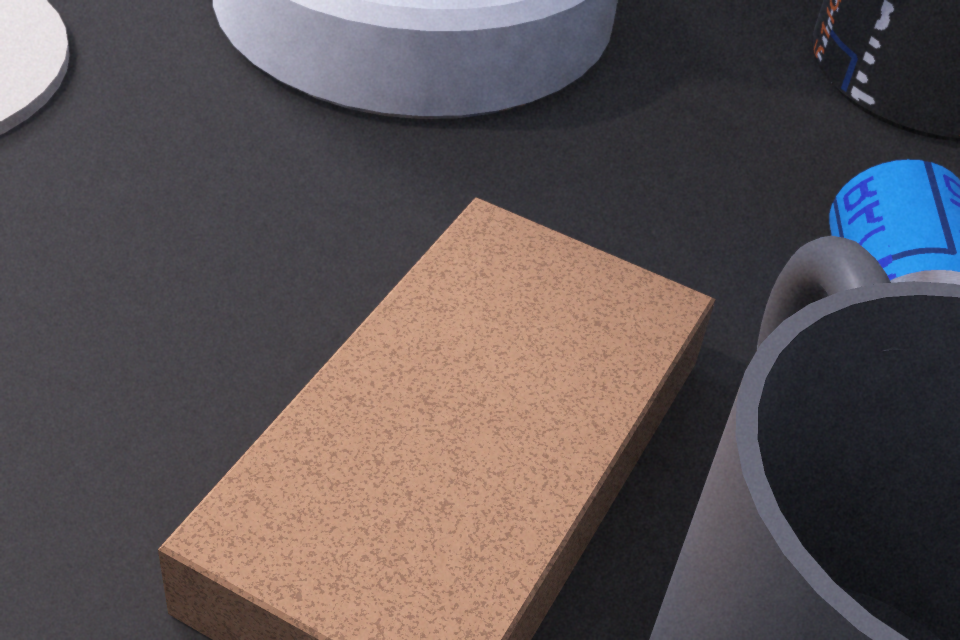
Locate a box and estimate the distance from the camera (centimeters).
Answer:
[445, 449], 24.0 centimeters

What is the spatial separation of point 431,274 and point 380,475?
0.056 metres

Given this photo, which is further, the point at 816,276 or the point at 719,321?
the point at 719,321

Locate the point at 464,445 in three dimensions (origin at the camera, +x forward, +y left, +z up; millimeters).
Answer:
(241, 3, -24)

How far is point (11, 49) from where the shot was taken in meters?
0.349

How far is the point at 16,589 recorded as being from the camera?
237 mm

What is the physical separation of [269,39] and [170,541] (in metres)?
0.168

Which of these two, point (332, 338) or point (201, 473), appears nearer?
point (201, 473)

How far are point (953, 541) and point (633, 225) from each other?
0.415 feet

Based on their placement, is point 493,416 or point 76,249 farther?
point 76,249

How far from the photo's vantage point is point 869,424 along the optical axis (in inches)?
8.46

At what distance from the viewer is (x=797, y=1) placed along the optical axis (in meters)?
0.413

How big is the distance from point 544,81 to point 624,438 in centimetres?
13.9

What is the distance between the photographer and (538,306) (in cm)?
27.0

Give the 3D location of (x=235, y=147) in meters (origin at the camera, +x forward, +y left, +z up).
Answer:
(0.334, 0.065, 0.046)

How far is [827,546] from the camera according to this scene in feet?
0.790

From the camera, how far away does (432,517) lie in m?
0.229

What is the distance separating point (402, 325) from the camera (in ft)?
0.860
